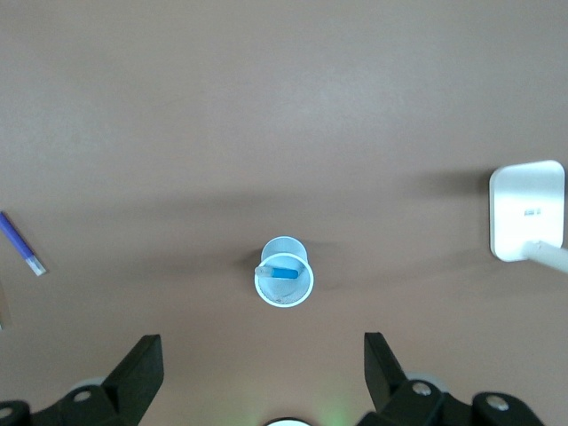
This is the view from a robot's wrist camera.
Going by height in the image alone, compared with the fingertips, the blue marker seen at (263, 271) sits higher.
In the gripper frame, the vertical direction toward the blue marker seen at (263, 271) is down.
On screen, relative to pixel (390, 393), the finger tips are higher.
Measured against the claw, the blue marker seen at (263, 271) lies left.
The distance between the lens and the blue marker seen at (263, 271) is 0.533 metres.
